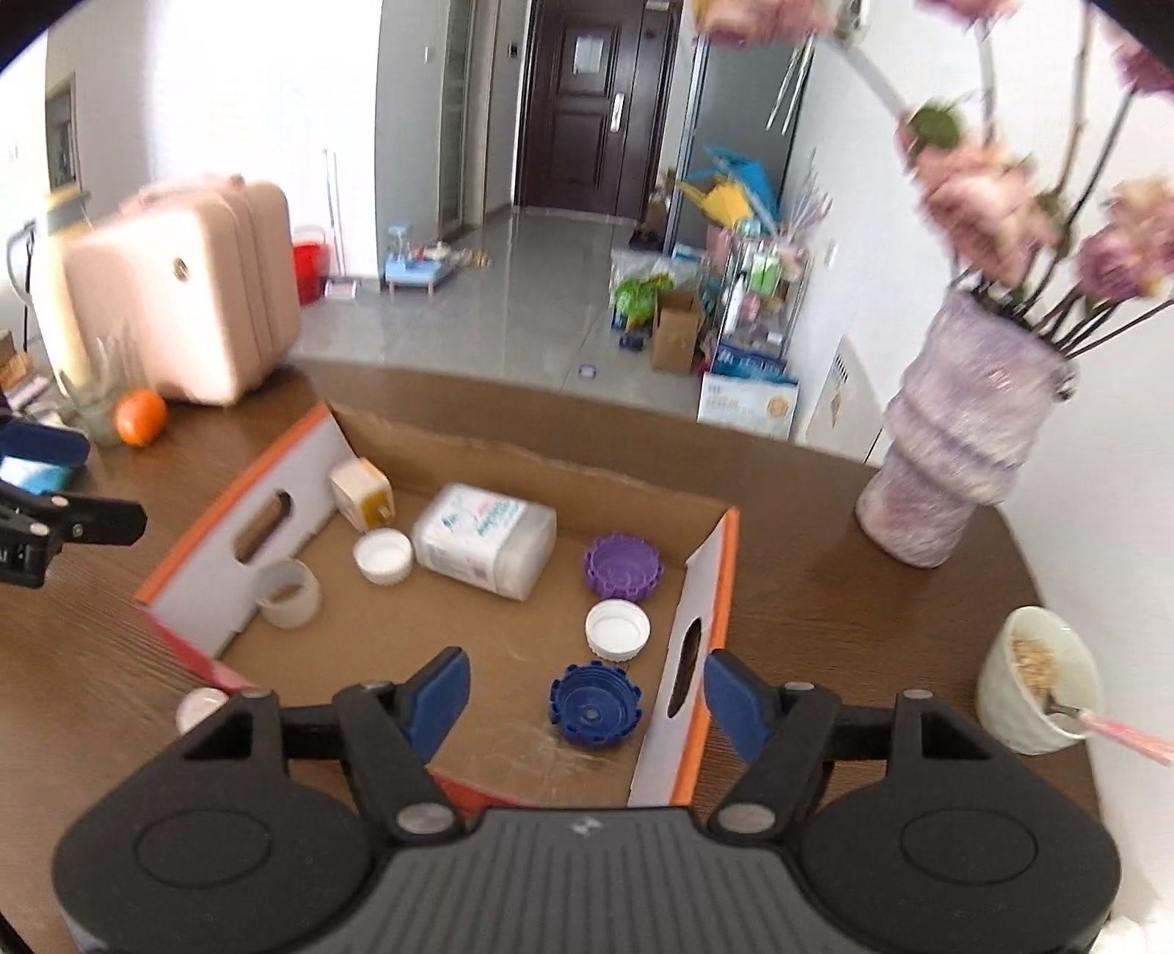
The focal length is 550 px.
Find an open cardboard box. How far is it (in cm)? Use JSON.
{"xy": [250, 536], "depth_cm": 33.4}
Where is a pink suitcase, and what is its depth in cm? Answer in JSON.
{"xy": [184, 293], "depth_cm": 38.4}
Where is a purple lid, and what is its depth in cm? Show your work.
Pixel: (622, 566)
Opposite edges: (583, 563), (661, 572)
Size in the image = √((661 − 583)² + (572 − 563)²) = 79 px
Physical size ≈ 5.3 cm
Distance from the camera = focal length × physical size / size in the image = 550 × 5.3 / 79 = 36.9 cm
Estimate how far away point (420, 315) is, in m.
2.376
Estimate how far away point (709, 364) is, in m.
1.777
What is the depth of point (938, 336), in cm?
34.0
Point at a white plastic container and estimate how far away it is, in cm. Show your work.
Pixel: (485, 539)
Opposite edges: (467, 583), (499, 493)
Size in the image = √((499 − 467)² + (583 − 493)²) = 96 px
Physical size ≈ 6.6 cm
Distance from the camera = focal length × physical size / size in the image = 550 × 6.6 / 96 = 37.8 cm
